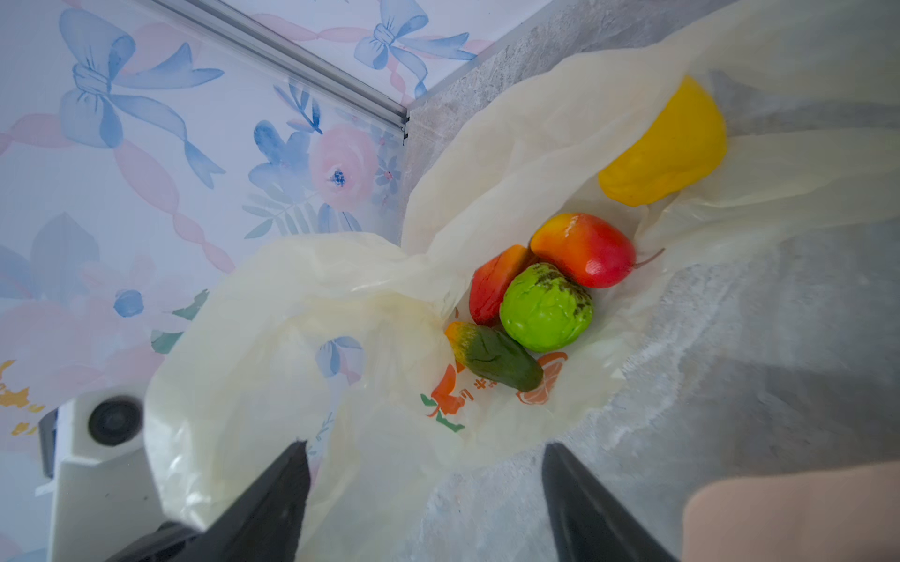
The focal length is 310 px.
The approach-axis offset between the TCP and the bumpy green ball is 14.8 cm.
The gripper's remaining advance to be level with the yellow lemon is 14.9 cm.
The side offset from the fingertips to the yellow lemon works out to 15.4 cm to the right.
